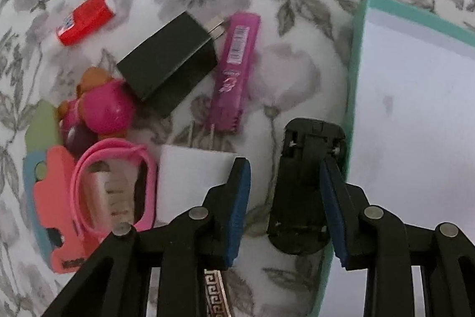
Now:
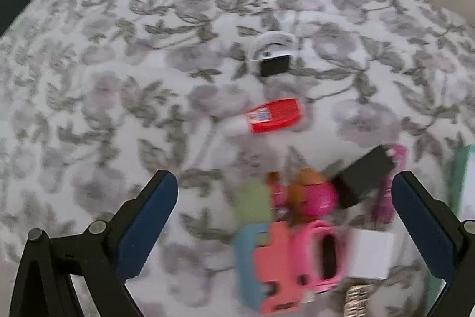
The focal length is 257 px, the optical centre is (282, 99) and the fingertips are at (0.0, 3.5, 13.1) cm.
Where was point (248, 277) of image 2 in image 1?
[35, 221]
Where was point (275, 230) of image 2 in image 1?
[50, 158]
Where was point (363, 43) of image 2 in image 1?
out of view
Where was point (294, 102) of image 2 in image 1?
out of view
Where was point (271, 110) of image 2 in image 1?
[74, 13]
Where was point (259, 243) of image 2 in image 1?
[38, 177]
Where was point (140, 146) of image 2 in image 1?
out of view
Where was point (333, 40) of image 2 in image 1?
out of view
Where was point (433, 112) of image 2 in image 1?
out of view
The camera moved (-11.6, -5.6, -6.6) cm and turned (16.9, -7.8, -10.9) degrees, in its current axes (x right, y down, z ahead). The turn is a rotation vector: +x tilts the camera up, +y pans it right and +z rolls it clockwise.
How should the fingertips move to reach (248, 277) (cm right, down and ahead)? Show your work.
In image 1: (35, 221)
Lens distortion: too large to triangulate
Depth by eye: about 14.1 cm
Right of the camera: about -2.3 cm
Down from the camera: about 11.8 cm
Offset = (right, down, depth) - fingertips = (-2.3, 11.8, 14.1) - (0.0, 3.5, 13.1) = (-2.3, 8.3, 1.0) cm
Would the fingertips close on that exact spot? no
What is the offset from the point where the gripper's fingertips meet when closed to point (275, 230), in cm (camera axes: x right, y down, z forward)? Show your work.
In image 1: (50, 158)
Lens distortion: too large to triangulate
Depth by eye: about 16.8 cm
Right of the camera: about -0.5 cm
Down from the camera: about 9.4 cm
Offset = (right, down, depth) - fingertips = (-0.5, 9.4, 16.8) - (0.0, 3.5, 13.1) = (-0.5, 5.9, 3.7) cm
Would the fingertips close on that exact spot? no
